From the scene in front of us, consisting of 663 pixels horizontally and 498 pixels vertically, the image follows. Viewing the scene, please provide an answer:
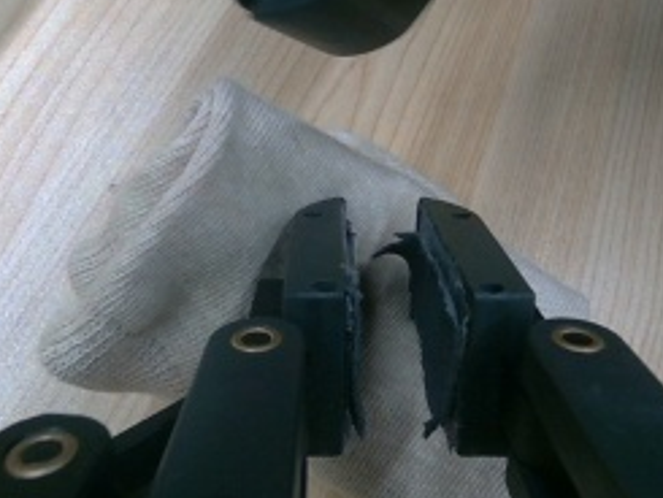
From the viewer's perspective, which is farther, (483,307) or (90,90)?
(90,90)

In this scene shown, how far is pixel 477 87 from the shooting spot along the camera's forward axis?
15.7 cm

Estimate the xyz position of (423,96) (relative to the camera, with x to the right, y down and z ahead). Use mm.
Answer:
(24, -40, 153)

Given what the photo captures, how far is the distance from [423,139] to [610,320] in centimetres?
6.3

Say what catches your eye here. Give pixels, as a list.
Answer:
- cloth (171,272)

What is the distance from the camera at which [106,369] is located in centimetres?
8.7

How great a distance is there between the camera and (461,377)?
0.07 meters

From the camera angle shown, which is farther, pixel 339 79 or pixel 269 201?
pixel 339 79

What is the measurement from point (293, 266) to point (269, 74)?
0.291 feet

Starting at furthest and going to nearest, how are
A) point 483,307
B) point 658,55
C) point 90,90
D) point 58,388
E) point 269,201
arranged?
point 658,55 → point 90,90 → point 58,388 → point 269,201 → point 483,307

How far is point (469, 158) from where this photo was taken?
14.8cm

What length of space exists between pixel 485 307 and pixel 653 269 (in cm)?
9.7

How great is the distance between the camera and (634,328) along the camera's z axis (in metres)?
0.14

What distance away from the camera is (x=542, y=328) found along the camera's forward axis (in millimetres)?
69

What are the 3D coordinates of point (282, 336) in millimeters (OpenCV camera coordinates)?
(-5, 10, 66)

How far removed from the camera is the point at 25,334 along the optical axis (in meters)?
0.12

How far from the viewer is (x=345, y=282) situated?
0.07 m

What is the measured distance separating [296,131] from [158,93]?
0.06m
